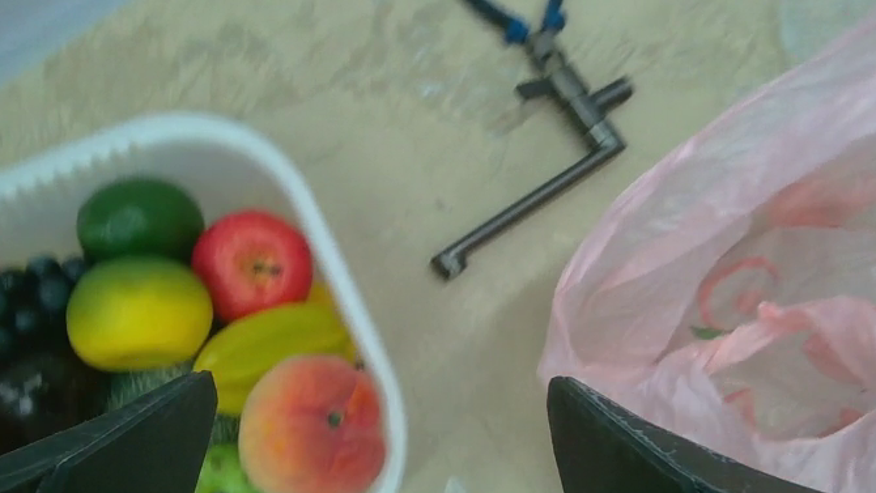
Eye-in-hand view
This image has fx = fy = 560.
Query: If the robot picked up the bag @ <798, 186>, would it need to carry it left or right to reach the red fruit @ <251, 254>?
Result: left
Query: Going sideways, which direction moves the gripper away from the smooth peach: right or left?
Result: right
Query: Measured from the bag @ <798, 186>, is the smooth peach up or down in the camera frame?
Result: down
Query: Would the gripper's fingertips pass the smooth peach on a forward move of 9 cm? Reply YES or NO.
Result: YES
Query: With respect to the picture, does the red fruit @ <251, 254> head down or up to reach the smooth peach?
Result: down
